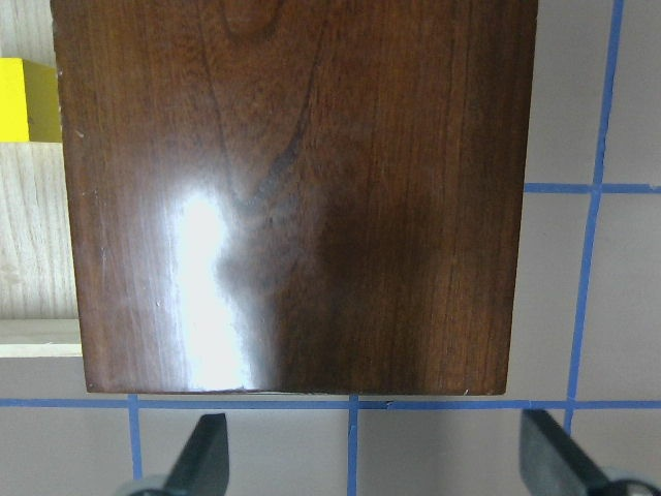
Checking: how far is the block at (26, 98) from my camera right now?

29.5 cm

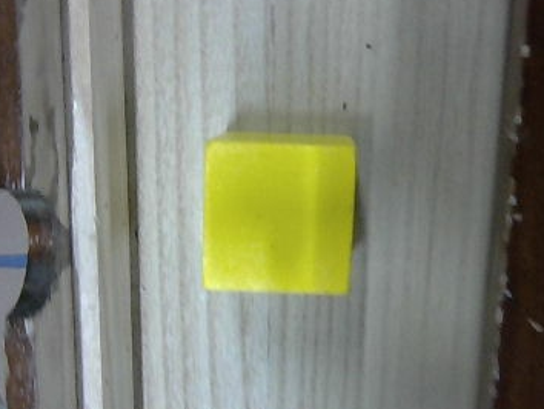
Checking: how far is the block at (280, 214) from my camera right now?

23.2 cm

